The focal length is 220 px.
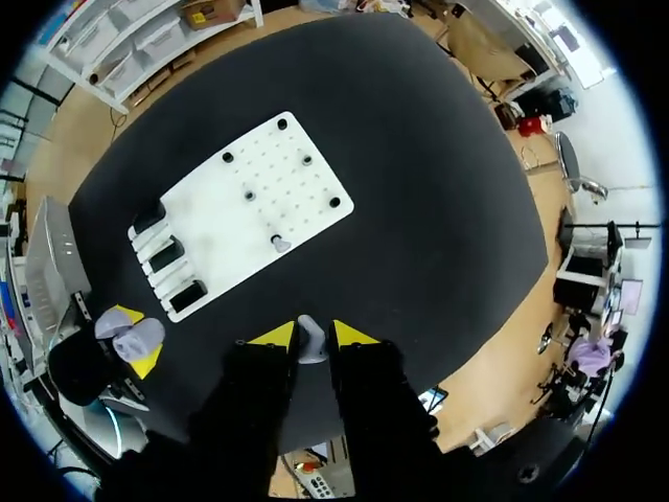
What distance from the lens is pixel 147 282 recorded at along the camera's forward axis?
0.825 feet

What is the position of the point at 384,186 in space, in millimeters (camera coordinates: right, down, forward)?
(80, -73, 269)

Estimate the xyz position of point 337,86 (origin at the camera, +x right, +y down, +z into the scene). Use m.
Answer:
(0.022, -0.227, 0.259)

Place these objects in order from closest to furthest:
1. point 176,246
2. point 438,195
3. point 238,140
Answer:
point 176,246 → point 238,140 → point 438,195

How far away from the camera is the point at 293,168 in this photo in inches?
10.01

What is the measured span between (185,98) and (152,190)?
0.512 ft

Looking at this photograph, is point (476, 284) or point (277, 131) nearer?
point (277, 131)

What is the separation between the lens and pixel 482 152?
280mm

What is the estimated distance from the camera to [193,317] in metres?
0.257

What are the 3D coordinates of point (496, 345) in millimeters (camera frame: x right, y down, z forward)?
(1290, 754, 1124)

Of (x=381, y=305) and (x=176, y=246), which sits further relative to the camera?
(x=381, y=305)

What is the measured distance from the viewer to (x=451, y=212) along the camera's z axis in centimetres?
27.7

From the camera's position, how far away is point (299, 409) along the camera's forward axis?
0.275 metres

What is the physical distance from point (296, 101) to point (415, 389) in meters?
0.478

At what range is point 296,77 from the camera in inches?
10.02

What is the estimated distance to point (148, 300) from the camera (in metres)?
0.252

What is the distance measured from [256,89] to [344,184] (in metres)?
0.193

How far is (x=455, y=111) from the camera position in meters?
0.275

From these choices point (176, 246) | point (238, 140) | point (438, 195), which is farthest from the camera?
point (438, 195)

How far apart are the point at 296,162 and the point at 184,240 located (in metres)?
0.174

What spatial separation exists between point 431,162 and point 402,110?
8.9 centimetres

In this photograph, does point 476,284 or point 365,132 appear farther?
point 476,284

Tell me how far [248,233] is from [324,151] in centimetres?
13.9
